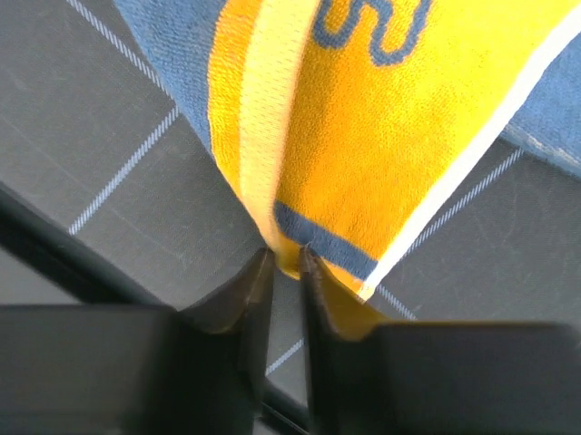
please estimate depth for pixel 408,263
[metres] 0.157 metres.
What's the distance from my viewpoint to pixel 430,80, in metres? 0.119 metres.
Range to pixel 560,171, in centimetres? 14.8 centimetres.
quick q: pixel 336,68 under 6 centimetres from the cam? No.
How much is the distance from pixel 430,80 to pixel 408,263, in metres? 0.077 metres.
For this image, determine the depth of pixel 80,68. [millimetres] 127 millimetres.
